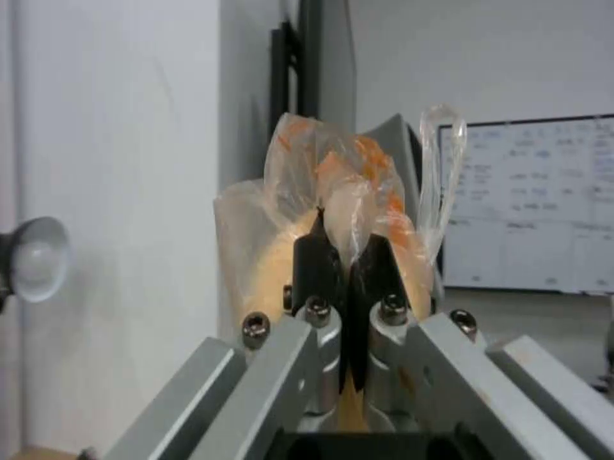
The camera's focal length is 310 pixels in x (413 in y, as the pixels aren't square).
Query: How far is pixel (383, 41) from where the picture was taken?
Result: around 101 in
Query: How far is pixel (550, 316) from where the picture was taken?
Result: around 97 in
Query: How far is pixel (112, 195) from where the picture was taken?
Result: around 29 in
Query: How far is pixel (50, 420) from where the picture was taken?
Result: around 31 in
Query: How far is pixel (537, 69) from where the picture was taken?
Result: around 91 in
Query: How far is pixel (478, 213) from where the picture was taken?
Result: around 94 in
